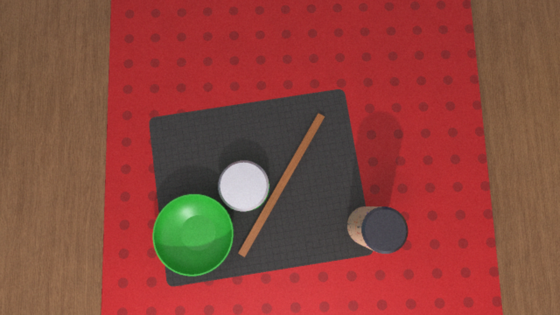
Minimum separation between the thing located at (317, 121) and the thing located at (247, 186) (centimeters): 0.5 cm
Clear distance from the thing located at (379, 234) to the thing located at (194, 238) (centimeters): 19.1 cm
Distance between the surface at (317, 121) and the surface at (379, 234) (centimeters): 23.4 cm
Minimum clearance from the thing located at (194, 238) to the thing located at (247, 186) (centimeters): 0.6 cm
